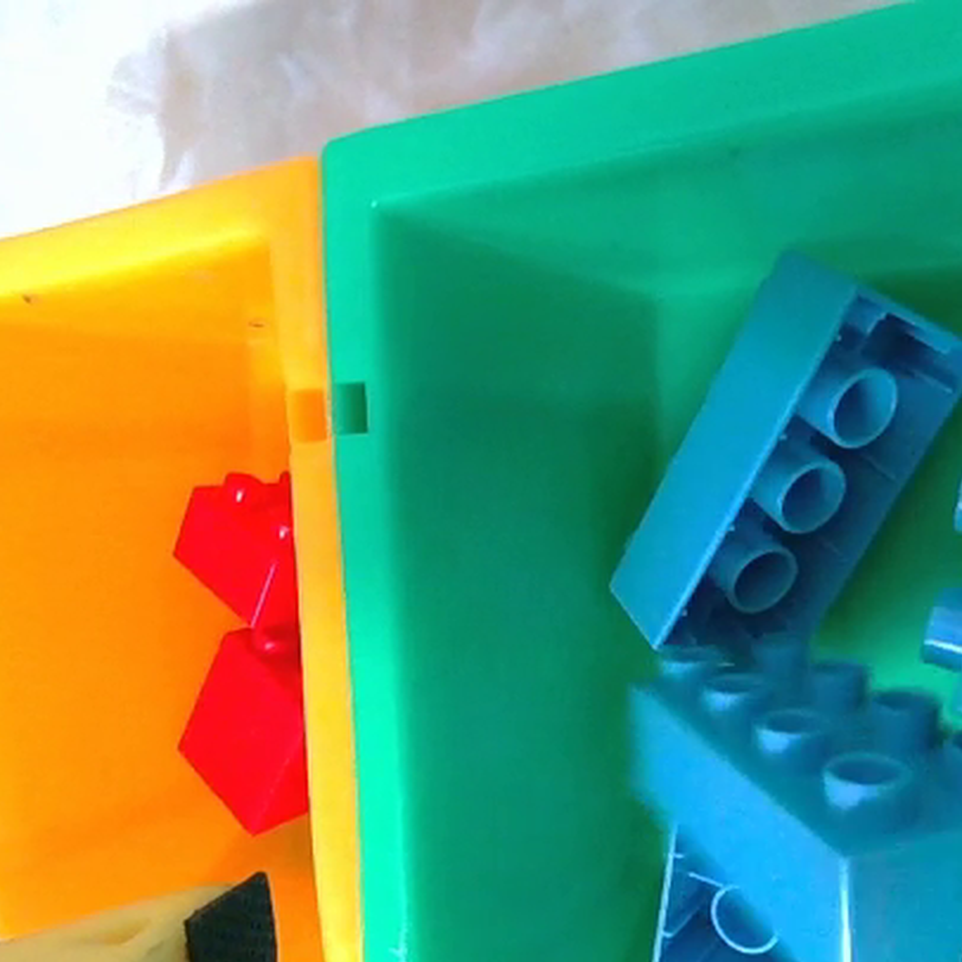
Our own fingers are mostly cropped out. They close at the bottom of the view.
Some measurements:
> Give the lateral move that would center the gripper on the green bin at (517, 238).
1.4cm left.
> distance camera the green bin at (517, 238)
(A) 7.5cm (B) 13.2cm
(B) 13.2cm
